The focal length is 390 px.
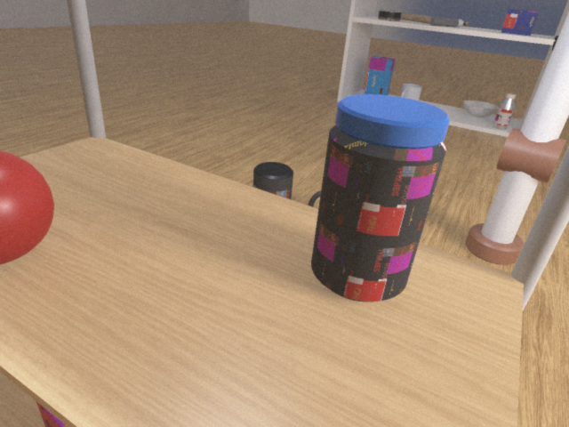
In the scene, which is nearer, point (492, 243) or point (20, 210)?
point (20, 210)

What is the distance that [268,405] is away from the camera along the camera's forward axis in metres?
0.20

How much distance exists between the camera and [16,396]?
409 millimetres

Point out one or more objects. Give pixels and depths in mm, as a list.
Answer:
- jar (376,194): 226 mm

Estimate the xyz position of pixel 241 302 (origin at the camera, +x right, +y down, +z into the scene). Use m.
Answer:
(-0.029, 0.059, 0.263)

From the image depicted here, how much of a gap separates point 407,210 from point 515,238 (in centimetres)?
60.1

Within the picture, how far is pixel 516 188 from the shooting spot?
653 millimetres

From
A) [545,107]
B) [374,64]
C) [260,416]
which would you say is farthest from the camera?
[374,64]

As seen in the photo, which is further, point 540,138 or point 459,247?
point 459,247

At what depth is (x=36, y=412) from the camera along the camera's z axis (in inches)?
15.60

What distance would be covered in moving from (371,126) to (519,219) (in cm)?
59.0

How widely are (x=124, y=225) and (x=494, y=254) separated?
627 mm

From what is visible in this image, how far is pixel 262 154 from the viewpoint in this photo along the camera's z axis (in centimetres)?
108.2

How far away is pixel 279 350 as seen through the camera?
230 millimetres

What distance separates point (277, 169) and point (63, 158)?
36.7 cm

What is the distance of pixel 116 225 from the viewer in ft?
1.09

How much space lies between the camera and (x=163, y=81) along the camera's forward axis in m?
1.76

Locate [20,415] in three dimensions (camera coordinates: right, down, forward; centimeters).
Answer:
(-26.3, 20.2, 39.2)
